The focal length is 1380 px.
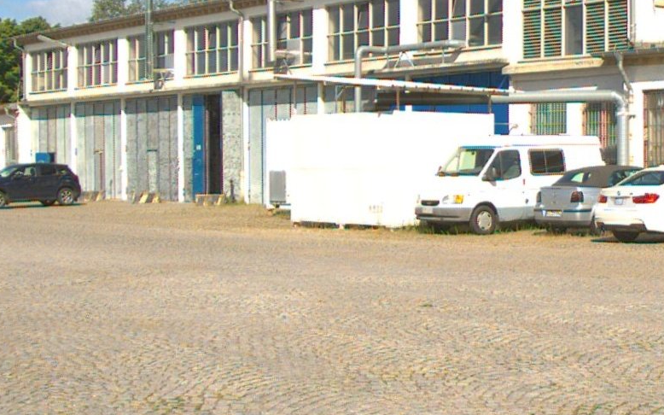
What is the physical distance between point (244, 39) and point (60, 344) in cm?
4097

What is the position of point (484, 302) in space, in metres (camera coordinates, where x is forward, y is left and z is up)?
(14.66, -1.61, -0.97)

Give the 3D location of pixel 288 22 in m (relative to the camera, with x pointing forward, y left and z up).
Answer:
(49.90, 1.52, 6.28)

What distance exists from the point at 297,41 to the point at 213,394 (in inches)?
1596

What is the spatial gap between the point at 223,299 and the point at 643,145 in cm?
2184

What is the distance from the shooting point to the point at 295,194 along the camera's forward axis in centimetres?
3580

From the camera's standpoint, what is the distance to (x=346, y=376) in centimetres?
1019

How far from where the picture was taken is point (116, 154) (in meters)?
61.4

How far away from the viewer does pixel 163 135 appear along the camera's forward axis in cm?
5804

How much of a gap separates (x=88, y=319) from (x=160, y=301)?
5.92 ft

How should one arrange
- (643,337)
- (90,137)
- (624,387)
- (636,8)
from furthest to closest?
1. (90,137)
2. (636,8)
3. (643,337)
4. (624,387)

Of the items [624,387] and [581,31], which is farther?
[581,31]

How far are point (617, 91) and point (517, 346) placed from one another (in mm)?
26005

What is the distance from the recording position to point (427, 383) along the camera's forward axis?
9879 millimetres

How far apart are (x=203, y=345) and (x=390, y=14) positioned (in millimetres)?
34229

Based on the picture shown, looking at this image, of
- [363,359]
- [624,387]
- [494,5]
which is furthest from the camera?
[494,5]

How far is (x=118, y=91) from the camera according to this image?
60759 millimetres

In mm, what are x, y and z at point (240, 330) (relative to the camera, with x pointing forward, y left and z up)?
(12685, 815, -1057)

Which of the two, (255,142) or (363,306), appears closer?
(363,306)

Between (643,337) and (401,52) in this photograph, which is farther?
(401,52)

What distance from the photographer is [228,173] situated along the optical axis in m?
52.1

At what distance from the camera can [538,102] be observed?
115 feet

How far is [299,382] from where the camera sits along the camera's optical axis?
991cm
